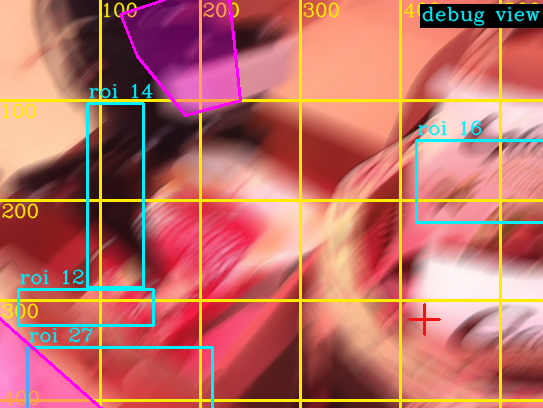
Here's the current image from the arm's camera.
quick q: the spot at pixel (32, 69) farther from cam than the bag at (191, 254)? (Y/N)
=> Y
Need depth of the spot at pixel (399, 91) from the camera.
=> 50.2 centimeters
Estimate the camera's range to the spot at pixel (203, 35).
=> 26.7 centimeters
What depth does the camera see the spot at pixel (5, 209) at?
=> 37.7 centimeters
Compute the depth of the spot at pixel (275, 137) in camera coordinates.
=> 44.2 centimeters
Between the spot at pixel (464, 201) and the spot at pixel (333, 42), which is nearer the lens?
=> the spot at pixel (464, 201)
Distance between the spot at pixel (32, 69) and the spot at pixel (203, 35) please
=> 39.4 centimeters
